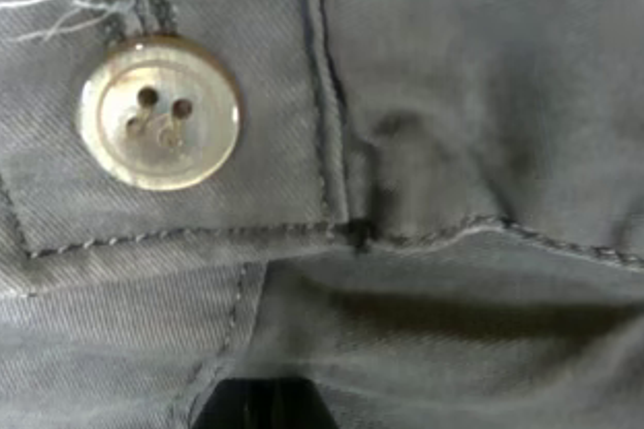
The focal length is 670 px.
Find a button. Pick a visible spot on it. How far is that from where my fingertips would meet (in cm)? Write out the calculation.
Where the fingertips would meet: at (262, 393), depth: about 9.5 cm
Button: at (159, 95), depth: about 7.5 cm
Ahead = object depth - fingertip depth = 7.5 - 9.5 = -2.0 cm
Right of the fingertips: about -1.1 cm
Down from the fingertips: about -4.0 cm
Straight-line distance = sqrt(ahead^2 + right^2 + down^2) = sqrt((-2.0)^2 + (-1.1)^2 + (-4.0)^2) = 4.6 cm
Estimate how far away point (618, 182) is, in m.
0.087
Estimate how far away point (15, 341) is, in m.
0.085
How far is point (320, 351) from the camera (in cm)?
9.2
